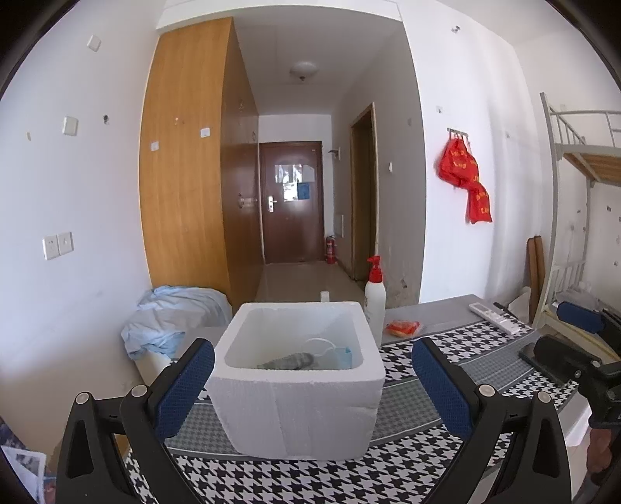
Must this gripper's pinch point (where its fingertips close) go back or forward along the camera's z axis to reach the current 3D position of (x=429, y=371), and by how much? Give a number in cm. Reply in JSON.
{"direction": "back", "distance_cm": 4.4}

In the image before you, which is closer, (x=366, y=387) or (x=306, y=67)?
(x=366, y=387)

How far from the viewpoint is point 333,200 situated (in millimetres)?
3821

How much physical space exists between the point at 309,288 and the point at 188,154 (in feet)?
6.723

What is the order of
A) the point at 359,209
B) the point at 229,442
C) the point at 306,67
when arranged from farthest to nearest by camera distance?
the point at 359,209 > the point at 306,67 > the point at 229,442

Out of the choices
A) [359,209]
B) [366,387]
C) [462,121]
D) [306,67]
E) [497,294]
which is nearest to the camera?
[366,387]

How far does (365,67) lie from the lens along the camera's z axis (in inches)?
70.67

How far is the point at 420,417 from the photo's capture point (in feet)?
0.959

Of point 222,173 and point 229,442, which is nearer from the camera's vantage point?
point 229,442

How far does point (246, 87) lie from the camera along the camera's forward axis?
191.0cm

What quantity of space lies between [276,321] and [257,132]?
3725mm

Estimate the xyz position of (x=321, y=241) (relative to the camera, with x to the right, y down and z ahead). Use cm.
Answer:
(15.4, -47.4, 400.8)

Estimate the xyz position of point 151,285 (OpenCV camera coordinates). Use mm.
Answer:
(-1102, 107, 1364)

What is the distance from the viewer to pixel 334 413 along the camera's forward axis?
0.203 meters

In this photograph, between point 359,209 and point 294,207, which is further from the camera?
point 294,207

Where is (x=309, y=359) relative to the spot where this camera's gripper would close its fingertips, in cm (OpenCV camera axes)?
(-0.5, 9.7, 20.6)

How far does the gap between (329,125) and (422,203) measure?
2888 mm

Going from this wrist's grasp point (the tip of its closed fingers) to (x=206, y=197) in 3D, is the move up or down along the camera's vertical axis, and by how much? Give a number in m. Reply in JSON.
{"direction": "up", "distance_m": 0.469}

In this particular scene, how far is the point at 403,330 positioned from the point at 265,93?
126.67 inches

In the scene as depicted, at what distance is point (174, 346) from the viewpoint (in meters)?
0.976

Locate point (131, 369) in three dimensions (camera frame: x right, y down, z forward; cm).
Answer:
(-102.8, 56.9, 98.3)

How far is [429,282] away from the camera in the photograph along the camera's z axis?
1515mm

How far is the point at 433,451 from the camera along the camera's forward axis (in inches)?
8.90

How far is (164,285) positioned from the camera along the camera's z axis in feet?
4.525

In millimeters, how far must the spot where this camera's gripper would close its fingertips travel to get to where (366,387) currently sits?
106

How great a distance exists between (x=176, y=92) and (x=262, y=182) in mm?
2591

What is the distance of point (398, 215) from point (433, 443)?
1731mm
